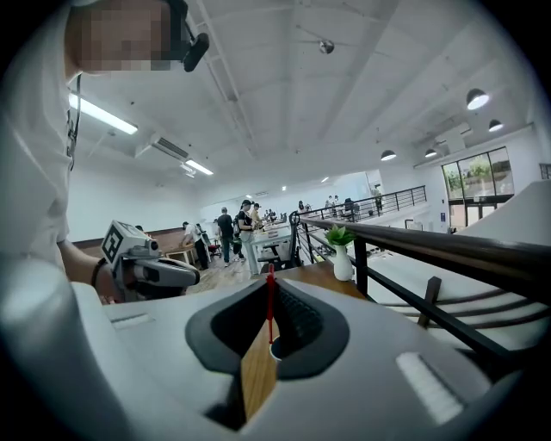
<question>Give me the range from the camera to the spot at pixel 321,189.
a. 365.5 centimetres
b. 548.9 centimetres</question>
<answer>b.</answer>
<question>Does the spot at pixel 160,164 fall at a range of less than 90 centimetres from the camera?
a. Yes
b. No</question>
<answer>b.</answer>
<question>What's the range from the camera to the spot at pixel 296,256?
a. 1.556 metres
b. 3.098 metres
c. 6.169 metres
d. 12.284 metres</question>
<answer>a.</answer>
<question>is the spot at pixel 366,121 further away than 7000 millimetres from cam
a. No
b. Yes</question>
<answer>a.</answer>
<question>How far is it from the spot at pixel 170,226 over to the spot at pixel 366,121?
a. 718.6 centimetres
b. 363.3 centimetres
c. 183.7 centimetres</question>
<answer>a.</answer>
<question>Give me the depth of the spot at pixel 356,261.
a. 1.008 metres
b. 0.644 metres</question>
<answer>b.</answer>
